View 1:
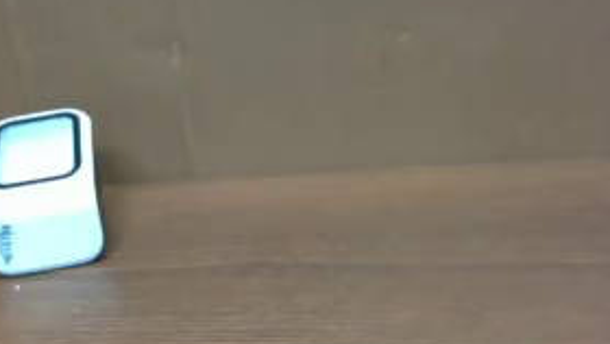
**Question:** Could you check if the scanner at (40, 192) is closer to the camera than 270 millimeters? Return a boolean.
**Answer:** false

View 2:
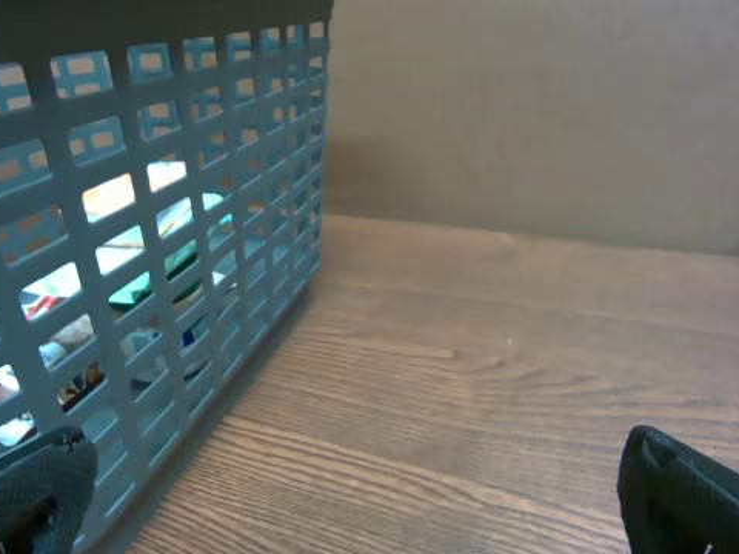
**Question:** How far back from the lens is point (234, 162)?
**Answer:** 282 millimeters

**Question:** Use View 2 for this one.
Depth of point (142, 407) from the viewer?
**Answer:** 246 millimeters

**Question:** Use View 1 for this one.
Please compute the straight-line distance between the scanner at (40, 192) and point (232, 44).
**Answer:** 209 millimeters

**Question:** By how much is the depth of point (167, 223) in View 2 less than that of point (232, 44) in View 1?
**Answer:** 343 millimeters

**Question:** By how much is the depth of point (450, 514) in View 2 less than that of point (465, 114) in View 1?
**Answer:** 339 millimeters

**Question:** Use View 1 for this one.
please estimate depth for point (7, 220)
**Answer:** 477 millimeters

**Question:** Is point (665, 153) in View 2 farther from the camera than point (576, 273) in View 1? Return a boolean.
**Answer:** true

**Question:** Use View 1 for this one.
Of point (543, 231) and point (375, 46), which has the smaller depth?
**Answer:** point (543, 231)

